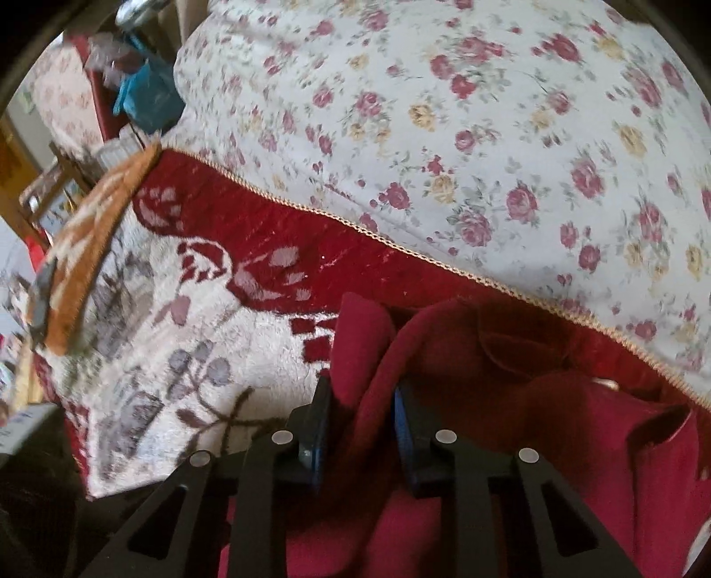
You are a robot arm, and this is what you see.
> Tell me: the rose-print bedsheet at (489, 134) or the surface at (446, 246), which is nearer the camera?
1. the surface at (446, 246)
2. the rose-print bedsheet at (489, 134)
2
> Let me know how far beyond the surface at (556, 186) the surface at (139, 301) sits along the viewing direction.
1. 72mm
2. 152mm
2
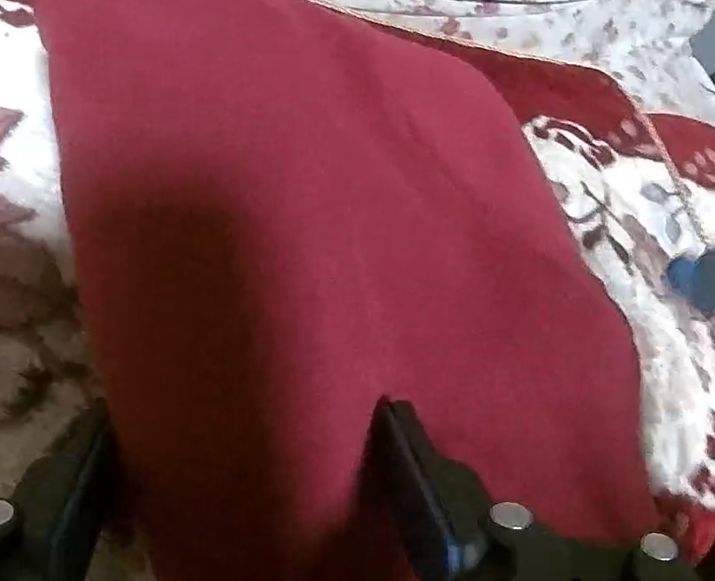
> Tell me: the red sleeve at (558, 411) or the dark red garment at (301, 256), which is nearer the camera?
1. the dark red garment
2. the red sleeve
1
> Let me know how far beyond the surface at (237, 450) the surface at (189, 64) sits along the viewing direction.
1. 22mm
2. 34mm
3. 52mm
2
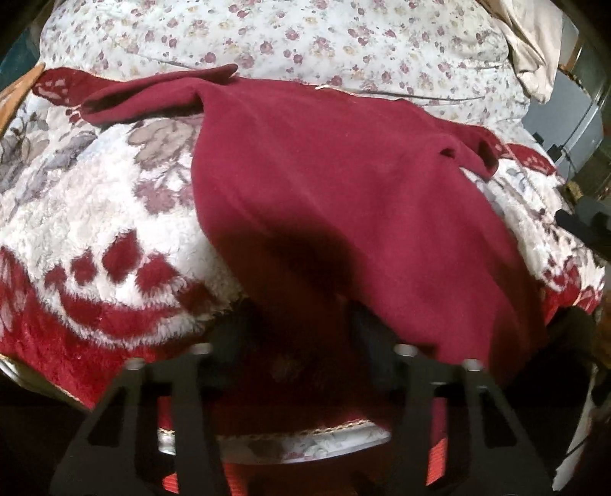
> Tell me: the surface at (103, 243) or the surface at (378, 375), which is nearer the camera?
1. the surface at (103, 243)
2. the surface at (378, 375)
2
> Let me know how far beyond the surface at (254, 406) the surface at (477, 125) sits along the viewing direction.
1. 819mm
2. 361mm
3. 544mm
2
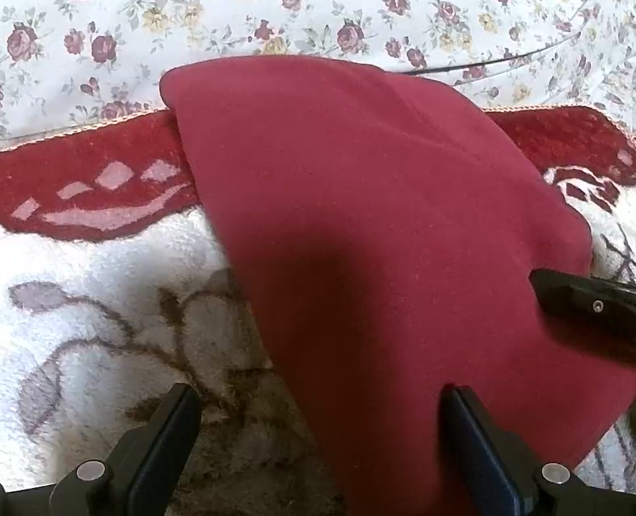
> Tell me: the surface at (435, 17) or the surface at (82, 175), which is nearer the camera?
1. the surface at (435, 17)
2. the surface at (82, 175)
2
